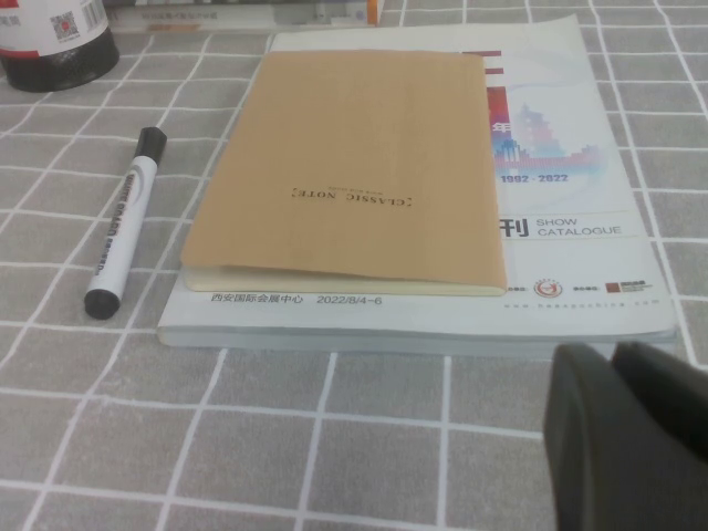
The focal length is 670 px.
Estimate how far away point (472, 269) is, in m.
0.293
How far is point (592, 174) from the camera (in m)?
0.351
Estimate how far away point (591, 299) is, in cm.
28.5
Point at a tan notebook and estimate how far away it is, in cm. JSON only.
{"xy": [355, 172], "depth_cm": 34.2}
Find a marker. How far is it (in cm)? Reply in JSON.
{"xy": [102, 301], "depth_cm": 30.9}
